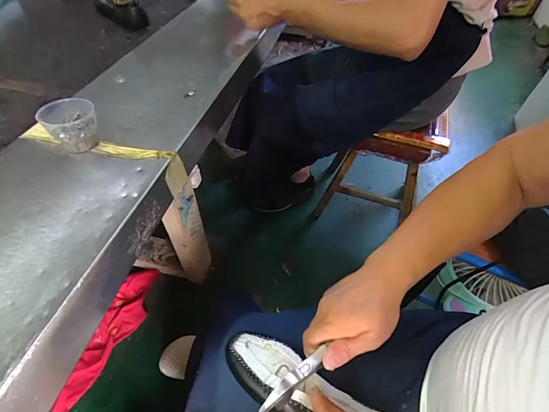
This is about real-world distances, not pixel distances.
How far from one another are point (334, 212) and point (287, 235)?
0.216 m

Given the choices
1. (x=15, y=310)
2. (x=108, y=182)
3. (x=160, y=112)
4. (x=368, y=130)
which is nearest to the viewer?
(x=15, y=310)

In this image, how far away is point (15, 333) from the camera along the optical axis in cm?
26.3

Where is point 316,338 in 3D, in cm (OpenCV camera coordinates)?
(4.5, 14.2, 32.3)

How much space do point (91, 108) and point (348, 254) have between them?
936 mm

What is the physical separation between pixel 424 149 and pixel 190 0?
0.832 metres

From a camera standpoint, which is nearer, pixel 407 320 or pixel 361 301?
pixel 361 301

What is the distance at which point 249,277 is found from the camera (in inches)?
41.25

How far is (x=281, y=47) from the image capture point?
205.4 cm

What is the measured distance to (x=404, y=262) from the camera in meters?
0.334

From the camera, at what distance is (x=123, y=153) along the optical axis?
0.405 m

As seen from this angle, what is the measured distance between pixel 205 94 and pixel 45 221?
29.8cm

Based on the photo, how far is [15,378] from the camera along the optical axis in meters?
0.238

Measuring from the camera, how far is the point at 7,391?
233 millimetres

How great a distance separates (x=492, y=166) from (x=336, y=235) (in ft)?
2.746

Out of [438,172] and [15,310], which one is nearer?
[15,310]

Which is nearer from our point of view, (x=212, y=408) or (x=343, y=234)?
(x=212, y=408)

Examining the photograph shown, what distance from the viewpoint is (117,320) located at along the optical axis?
0.904m

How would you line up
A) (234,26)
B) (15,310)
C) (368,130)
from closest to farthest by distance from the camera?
(15,310) → (234,26) → (368,130)

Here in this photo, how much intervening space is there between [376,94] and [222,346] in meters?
0.634

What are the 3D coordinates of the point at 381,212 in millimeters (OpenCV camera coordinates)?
(447, 26, 1266)

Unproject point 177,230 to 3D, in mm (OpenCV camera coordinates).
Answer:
(-242, 63, 759)

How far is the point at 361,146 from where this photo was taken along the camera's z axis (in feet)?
2.917
